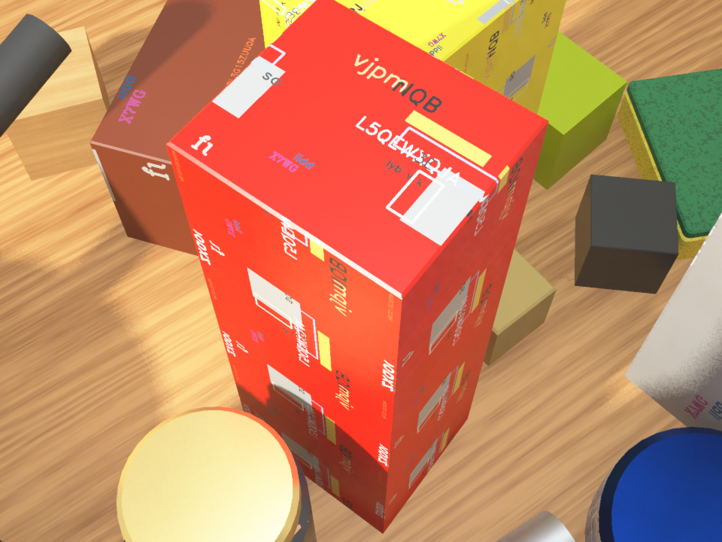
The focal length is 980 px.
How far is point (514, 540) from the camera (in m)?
0.383
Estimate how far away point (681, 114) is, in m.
0.479
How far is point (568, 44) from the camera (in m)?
0.476
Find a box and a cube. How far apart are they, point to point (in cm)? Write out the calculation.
Box: at (356, 245), depth ≈ 22.7 cm
Cube: at (626, 234), depth ≈ 43.3 cm
Offset across the image ≈ 11.8 cm
Depth offset = 43.3 − 22.7 = 20.6 cm
Total distance = √(offset across the image² + depth offset²) = √(11.8² + 20.6²) = 23.7 cm
